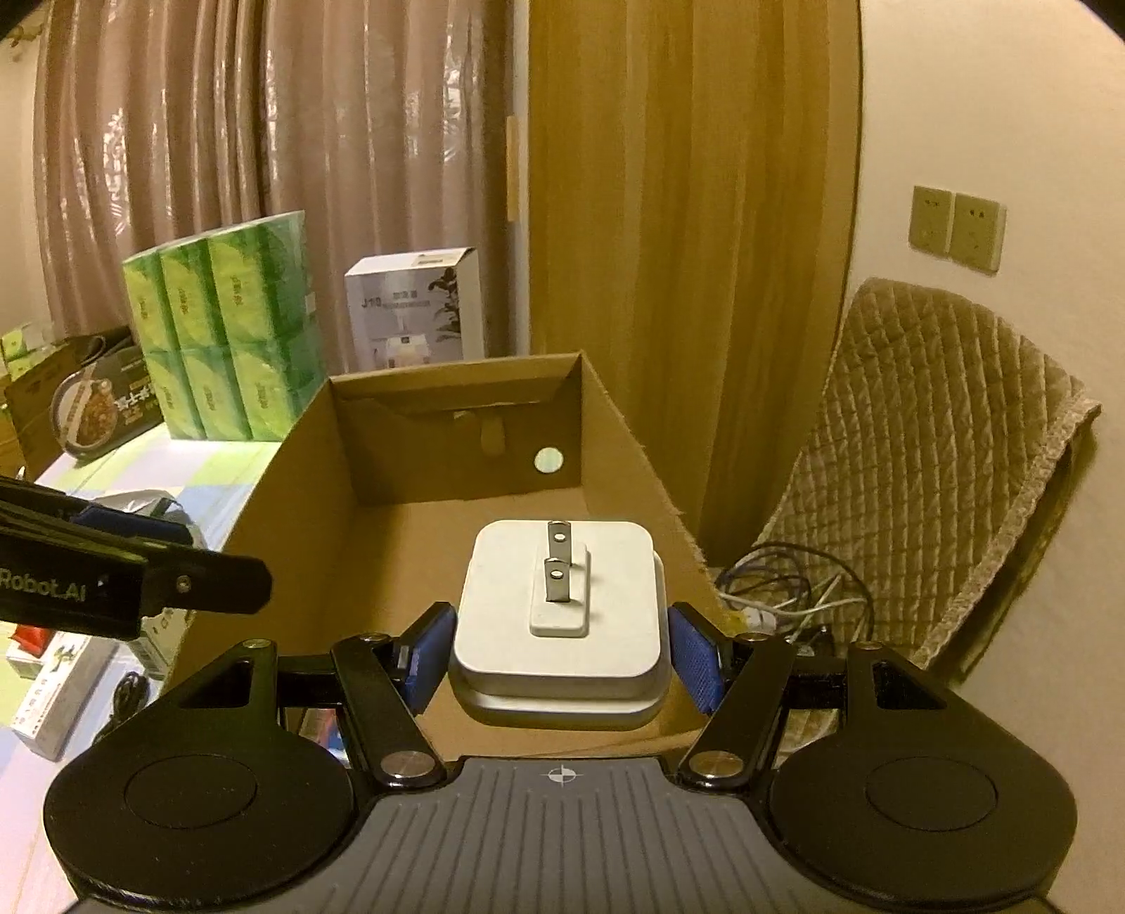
width of the white plug adapter at (560, 639):
2.0 inches
3D distance between the green carton at (212, 379) and the white plug adapter at (560, 639):
24.0 inches
shallower of the cardboard box at (412, 306) and the white plug adapter at (560, 639):
The white plug adapter
